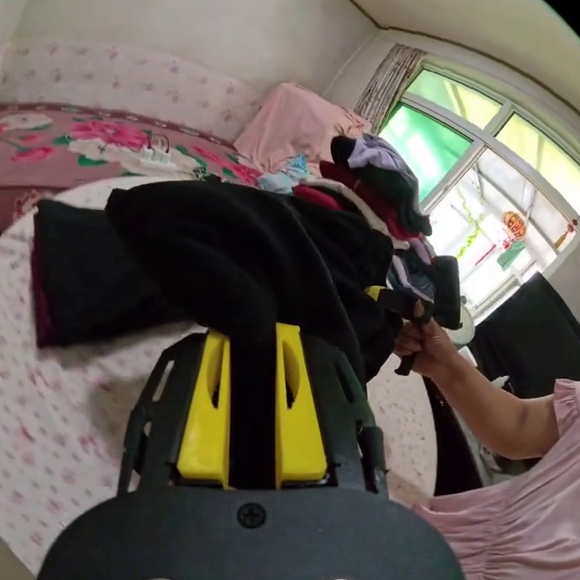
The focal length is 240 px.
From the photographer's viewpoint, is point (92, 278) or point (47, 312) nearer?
point (47, 312)

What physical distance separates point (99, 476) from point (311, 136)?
94.36 inches

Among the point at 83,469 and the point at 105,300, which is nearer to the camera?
the point at 83,469

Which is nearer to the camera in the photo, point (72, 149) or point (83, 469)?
point (83, 469)

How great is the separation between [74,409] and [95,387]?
5.0cm

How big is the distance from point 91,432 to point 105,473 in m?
0.065

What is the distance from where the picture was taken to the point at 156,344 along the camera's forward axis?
404 millimetres

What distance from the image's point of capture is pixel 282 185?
1.738 meters

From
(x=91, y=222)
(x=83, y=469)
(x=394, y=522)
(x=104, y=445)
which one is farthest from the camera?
(x=91, y=222)

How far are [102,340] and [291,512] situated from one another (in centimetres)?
44.2

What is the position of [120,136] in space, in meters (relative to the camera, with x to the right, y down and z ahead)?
(-1.042, -1.065, 1.187)

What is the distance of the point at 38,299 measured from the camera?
24.7cm

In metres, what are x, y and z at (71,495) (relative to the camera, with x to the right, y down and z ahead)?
(-0.282, 0.263, 0.153)

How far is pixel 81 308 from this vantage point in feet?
0.946

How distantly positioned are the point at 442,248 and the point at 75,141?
529.4 centimetres

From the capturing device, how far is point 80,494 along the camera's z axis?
163 millimetres

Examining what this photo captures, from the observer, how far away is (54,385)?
9.27 inches

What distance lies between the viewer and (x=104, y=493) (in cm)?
18.5

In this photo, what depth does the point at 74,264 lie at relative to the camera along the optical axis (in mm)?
300

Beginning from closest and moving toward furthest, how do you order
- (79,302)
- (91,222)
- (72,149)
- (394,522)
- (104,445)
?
1. (394,522)
2. (104,445)
3. (79,302)
4. (91,222)
5. (72,149)

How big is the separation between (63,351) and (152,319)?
17.1 centimetres

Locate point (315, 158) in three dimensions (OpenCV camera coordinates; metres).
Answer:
(0.239, -1.131, 1.970)

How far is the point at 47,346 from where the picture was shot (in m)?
0.260
